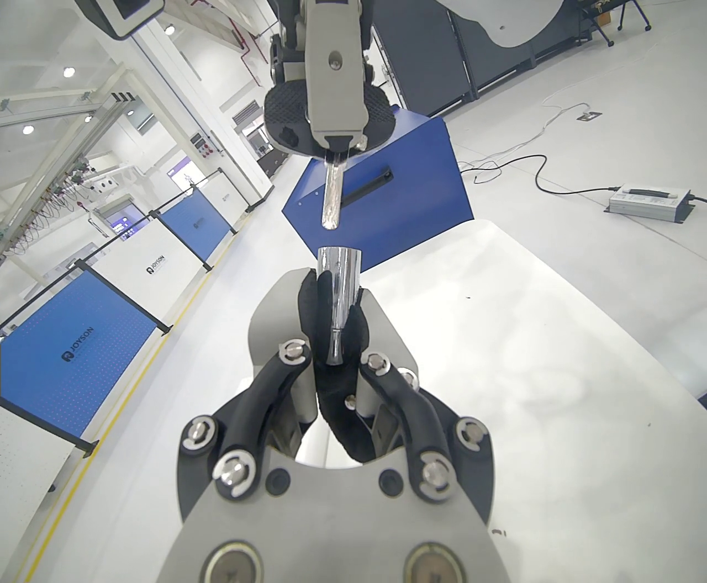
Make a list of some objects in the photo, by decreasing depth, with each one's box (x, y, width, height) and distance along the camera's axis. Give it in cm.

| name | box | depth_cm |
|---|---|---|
| dark gray cabinet | [257, 149, 32, 29] | 719.0 |
| white barrier panel | [198, 173, 50, 53] | 558.2 |
| blue barrier panel | [161, 188, 69, 73] | 454.1 |
| white barrier panel | [93, 220, 109, 99] | 341.4 |
| dark gray cabinet | [373, 0, 219, 115] | 315.5 |
| blue barrier panel | [0, 272, 155, 164] | 213.5 |
| blue box | [282, 108, 191, 163] | 61.2 |

